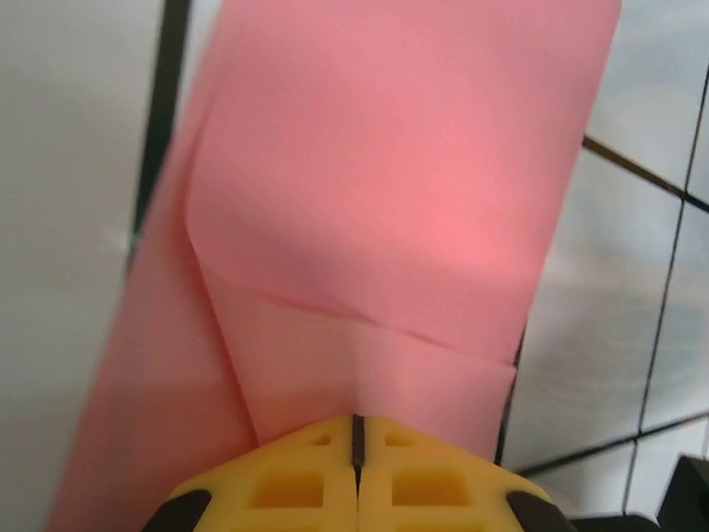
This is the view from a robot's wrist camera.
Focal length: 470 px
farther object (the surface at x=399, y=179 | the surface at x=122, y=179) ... The surface at x=399, y=179
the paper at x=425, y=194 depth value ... 10 cm
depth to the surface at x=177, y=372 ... 7 cm
